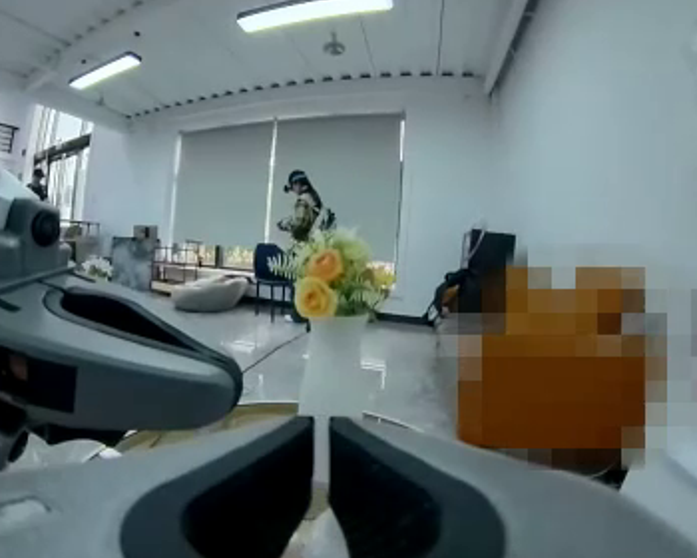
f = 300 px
### What is the distance between the camera and the point at (445, 218)? Round it.
11 feet

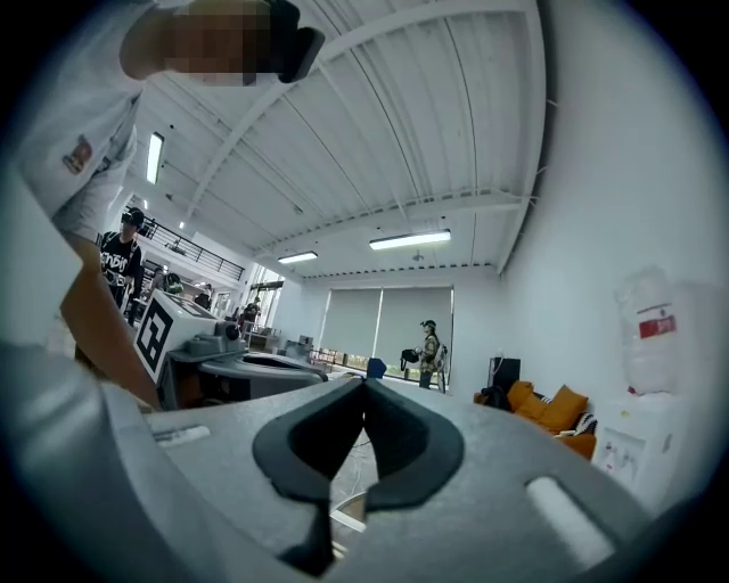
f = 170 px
### What is the distance between the camera and the point at (250, 222)? Round it.
10 feet

